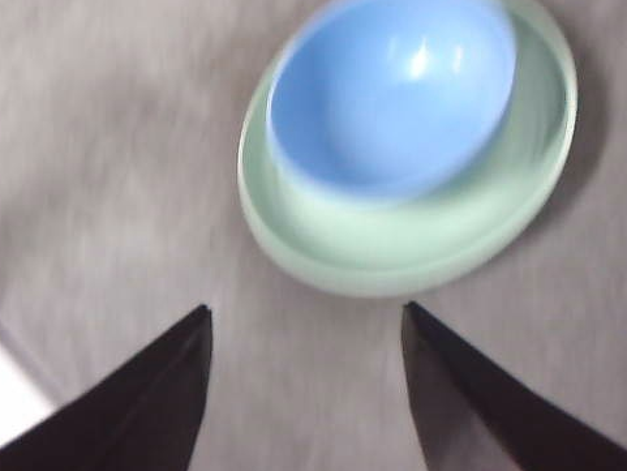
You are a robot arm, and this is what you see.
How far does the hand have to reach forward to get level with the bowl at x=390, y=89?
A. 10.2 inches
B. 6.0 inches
A.

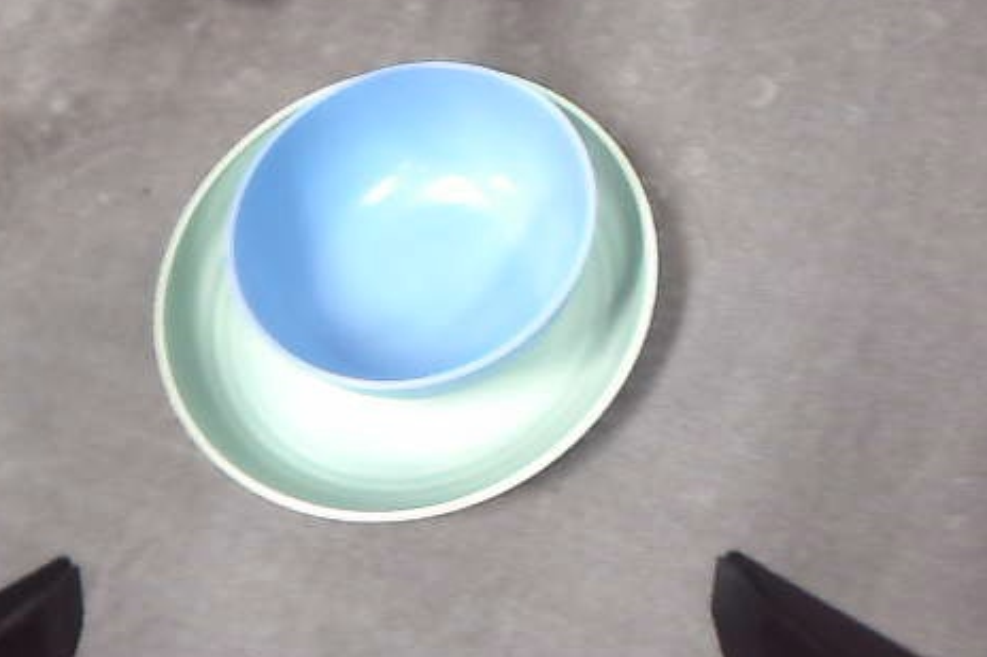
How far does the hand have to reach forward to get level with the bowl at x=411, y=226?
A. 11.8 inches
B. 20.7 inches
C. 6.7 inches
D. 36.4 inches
A.

